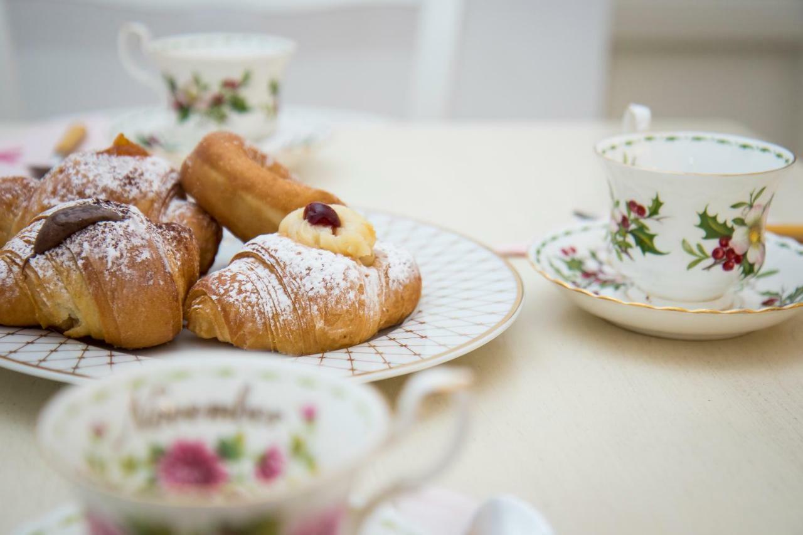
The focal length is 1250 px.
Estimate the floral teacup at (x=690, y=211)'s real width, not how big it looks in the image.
About 0.072 meters, judging by the image.
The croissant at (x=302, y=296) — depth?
It's 0.465 meters away.
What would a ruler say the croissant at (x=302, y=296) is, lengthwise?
My estimate is 0.088 meters.
